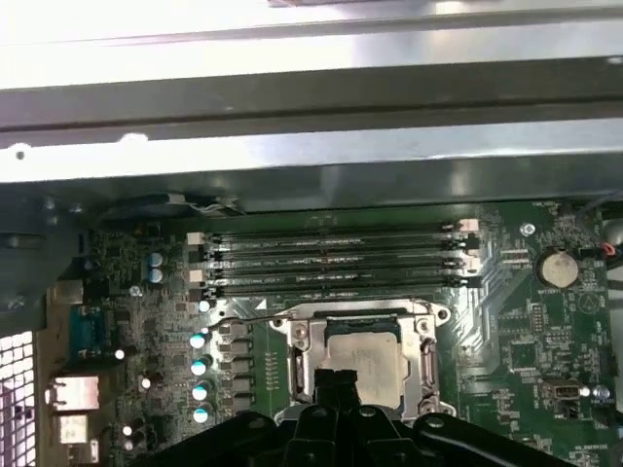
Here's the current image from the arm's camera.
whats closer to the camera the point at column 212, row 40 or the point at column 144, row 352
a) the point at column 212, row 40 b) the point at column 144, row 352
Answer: b
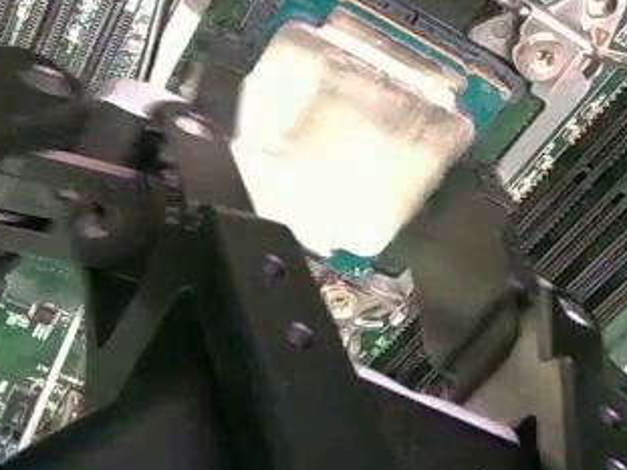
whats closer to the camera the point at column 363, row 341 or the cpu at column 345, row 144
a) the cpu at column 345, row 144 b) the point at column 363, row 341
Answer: a
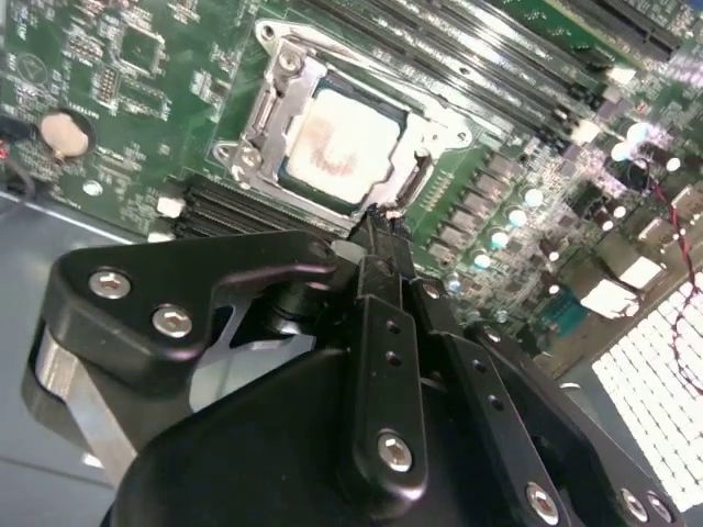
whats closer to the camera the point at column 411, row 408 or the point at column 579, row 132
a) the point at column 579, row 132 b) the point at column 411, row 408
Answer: b
